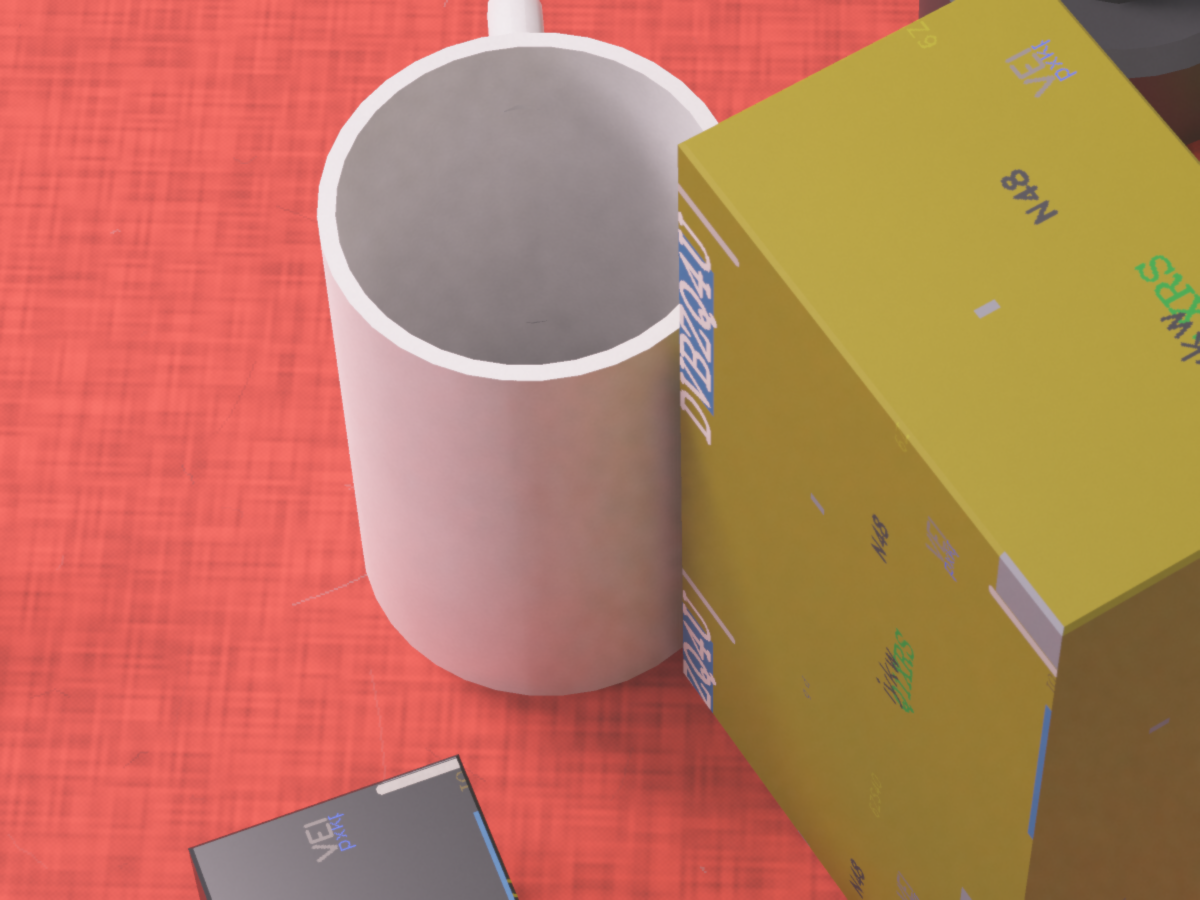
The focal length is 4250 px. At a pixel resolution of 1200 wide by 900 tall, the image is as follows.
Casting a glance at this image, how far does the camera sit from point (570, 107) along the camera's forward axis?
0.745 m

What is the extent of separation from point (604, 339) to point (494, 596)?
0.230 ft

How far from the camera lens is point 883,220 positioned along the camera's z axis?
63.8cm

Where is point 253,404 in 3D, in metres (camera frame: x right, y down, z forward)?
(-0.067, -0.009, 0.823)

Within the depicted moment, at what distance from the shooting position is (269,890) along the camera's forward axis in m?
0.724

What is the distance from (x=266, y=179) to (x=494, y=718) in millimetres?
131

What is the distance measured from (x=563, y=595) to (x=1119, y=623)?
16.8 cm

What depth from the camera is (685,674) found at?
0.788m

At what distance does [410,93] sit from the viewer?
730 mm

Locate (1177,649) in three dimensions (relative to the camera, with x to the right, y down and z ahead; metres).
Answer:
(0.085, 0.029, 0.628)

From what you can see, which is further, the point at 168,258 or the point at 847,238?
the point at 168,258

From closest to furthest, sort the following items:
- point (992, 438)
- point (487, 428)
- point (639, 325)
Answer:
point (992, 438) → point (487, 428) → point (639, 325)

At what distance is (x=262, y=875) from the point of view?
28.57 inches

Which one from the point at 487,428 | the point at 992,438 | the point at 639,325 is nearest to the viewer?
the point at 992,438

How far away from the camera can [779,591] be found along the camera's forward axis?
0.710 metres

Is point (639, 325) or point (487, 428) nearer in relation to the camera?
point (487, 428)

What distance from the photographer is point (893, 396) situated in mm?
621

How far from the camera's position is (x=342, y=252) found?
0.710 meters

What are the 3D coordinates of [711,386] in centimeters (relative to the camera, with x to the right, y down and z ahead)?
(1.8, -1.0, 69.0)

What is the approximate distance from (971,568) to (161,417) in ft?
0.805

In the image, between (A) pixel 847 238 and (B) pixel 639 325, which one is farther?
(B) pixel 639 325

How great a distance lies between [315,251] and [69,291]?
4.9 cm

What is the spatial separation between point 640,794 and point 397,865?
0.066 m
